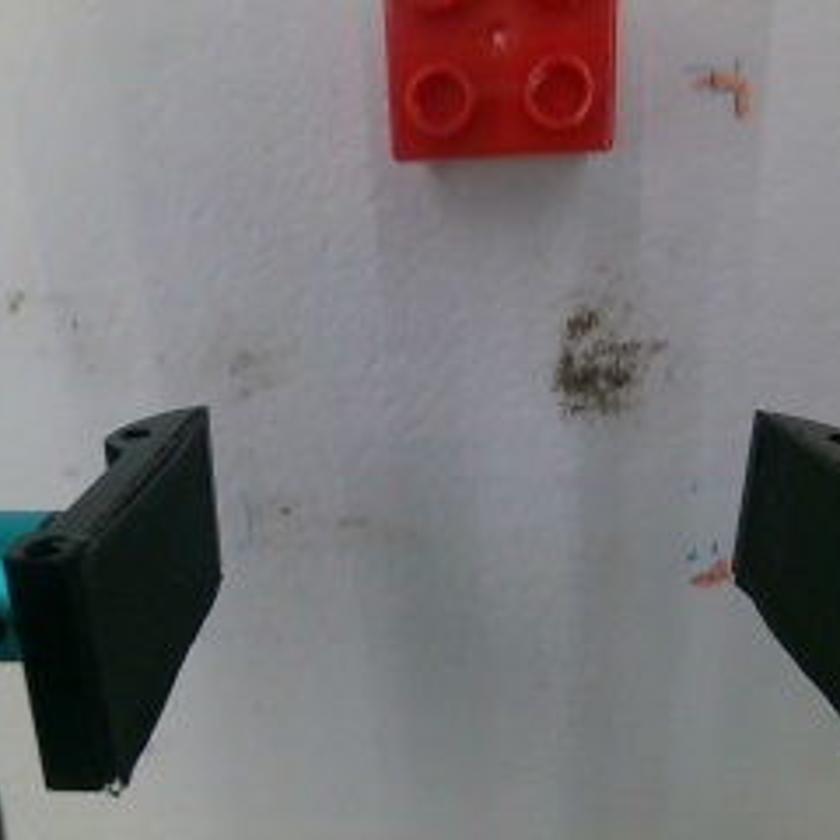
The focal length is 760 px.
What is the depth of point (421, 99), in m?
0.104
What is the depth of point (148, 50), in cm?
14.7
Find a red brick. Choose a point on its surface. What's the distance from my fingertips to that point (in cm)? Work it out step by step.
Where the fingertips would meet: pixel (467, 470), depth: about 11.4 cm
Red brick: pixel (502, 82), depth: about 10.3 cm
Forward = object depth - fingertip depth = 10.3 - 11.4 = -1.1 cm
Right of the fingertips: about 0.4 cm
Down from the fingertips: about -5.4 cm
Distance = sqrt(forward^2 + right^2 + down^2) = sqrt((-1.1)^2 + 0.4^2 + (-5.4)^2) = 5.5 cm
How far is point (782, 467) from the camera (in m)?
0.095
